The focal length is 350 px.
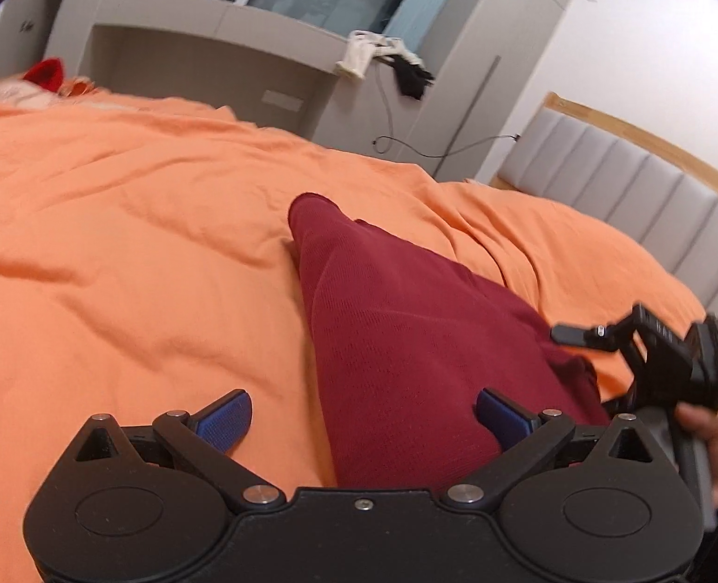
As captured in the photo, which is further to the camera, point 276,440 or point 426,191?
point 426,191

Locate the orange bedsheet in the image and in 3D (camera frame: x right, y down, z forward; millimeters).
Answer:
[127, 250], at (-153, -29, 192)

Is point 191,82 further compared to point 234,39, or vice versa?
point 191,82

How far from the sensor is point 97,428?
7.1 centimetres

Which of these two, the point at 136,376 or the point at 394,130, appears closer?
the point at 136,376

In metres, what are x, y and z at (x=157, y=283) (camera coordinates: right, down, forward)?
(-0.121, -0.007, 0.183)

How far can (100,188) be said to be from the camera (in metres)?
0.23

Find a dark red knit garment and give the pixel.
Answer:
(397,325)

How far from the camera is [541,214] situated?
59.4 cm

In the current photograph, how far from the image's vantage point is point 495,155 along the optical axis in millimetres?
1966

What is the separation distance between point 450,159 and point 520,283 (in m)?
1.76

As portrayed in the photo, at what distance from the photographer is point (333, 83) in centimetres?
161.6

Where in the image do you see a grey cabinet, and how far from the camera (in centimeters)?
[211,69], 171.4 centimeters

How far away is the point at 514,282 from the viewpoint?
435 millimetres

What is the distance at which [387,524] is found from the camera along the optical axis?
5.2cm

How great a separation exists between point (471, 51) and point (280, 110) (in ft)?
4.12

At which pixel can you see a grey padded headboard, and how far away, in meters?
(630, 194), 0.954 meters

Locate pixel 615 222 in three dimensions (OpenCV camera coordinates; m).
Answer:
(0.937, -0.271, 1.002)

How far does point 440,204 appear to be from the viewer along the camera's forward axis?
549mm

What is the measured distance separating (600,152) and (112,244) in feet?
5.05

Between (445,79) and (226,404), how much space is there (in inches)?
81.35
